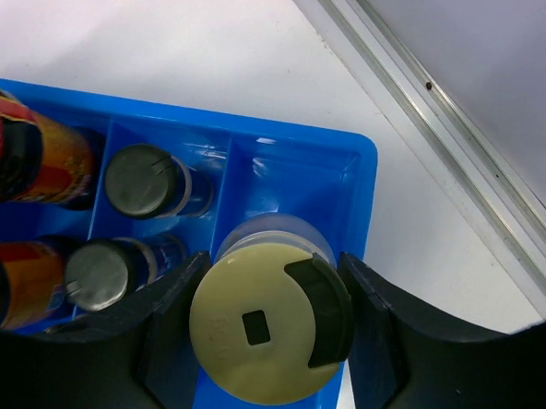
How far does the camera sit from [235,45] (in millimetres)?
303

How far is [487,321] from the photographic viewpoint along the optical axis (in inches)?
10.90

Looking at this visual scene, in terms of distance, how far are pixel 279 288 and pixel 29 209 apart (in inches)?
10.71

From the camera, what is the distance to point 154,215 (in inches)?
7.55

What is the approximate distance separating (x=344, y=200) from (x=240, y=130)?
89 mm

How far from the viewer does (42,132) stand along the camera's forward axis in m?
0.20

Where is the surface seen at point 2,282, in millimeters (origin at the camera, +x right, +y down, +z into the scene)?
(-148, 43, 196)

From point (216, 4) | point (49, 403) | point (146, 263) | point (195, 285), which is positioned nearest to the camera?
point (49, 403)

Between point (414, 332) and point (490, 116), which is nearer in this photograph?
point (414, 332)

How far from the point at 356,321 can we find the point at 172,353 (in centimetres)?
5.4

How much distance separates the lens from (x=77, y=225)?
0.30m

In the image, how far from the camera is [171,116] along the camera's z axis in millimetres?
215

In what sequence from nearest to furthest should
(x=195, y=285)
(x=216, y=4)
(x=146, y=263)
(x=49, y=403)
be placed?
(x=49, y=403) < (x=195, y=285) < (x=146, y=263) < (x=216, y=4)

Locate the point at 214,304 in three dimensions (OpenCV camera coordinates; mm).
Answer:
(-17, 28, 102)

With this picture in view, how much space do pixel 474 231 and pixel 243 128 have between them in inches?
8.01

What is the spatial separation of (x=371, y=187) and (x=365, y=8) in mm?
204

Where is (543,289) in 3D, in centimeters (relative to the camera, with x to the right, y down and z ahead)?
(21.7, 6.8, 28.6)

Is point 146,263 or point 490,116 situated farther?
point 490,116

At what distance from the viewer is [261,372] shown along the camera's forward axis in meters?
0.10

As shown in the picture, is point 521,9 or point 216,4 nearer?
point 521,9

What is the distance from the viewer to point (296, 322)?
0.10 metres

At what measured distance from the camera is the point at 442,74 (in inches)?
12.15
